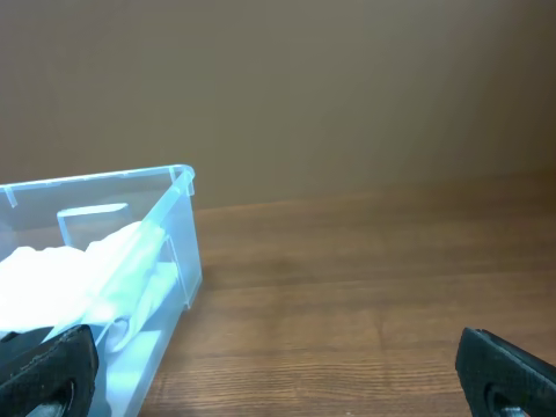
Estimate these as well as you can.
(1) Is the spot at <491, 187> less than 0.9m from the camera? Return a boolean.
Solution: true
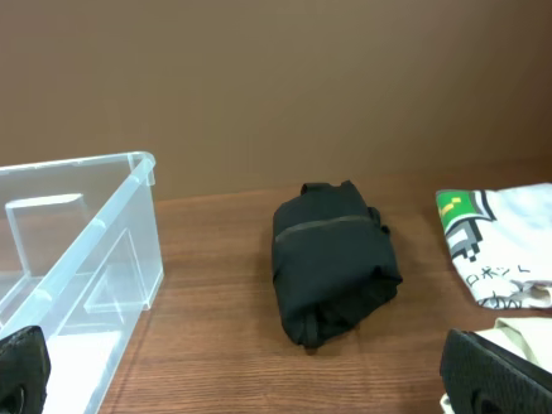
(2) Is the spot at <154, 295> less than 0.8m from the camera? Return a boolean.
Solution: true
